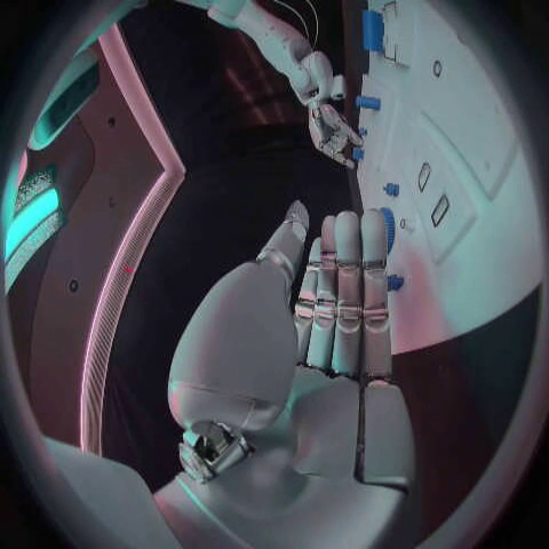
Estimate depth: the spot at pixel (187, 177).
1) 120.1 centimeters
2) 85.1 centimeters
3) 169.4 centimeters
1)
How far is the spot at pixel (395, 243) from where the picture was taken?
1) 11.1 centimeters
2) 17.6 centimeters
2)
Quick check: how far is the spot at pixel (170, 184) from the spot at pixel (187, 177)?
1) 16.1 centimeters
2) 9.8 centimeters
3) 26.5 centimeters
1)
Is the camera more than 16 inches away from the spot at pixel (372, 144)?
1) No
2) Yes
1)
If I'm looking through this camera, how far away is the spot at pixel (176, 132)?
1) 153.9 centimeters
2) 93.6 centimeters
2)
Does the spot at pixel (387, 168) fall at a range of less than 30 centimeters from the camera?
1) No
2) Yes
2)
